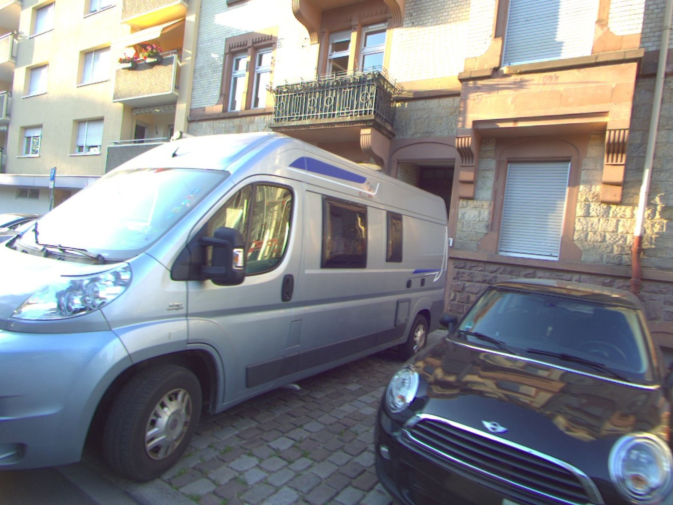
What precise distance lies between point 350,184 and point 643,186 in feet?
18.6

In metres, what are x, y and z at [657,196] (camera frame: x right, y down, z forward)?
(5.33, -0.90, 6.62)

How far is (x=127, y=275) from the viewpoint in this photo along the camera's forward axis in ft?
8.20

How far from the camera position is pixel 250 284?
2.98 m

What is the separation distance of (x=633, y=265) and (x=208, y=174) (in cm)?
697

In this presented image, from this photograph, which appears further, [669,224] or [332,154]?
[669,224]

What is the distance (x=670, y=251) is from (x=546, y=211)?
2.05m

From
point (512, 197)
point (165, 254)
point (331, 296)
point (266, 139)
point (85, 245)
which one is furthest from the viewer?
point (512, 197)

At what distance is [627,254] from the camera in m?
6.83

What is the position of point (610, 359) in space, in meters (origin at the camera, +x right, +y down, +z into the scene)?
(1.92, 0.72, 2.79)

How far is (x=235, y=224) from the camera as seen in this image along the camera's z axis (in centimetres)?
385

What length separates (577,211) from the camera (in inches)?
288

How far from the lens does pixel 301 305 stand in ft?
11.8

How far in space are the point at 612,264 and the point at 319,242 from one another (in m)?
5.90

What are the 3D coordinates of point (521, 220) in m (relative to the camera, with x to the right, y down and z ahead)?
(3.65, -0.60, 8.02)

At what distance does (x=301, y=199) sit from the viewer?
354cm

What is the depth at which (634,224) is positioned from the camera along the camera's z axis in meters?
6.79

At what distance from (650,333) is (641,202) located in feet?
16.7

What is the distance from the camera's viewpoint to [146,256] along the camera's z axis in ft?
8.37

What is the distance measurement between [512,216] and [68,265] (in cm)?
755

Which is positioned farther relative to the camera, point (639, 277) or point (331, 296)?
point (639, 277)

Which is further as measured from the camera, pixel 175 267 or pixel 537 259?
pixel 537 259

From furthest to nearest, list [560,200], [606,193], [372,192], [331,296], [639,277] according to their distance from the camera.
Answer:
[560,200] > [606,193] > [639,277] > [372,192] > [331,296]
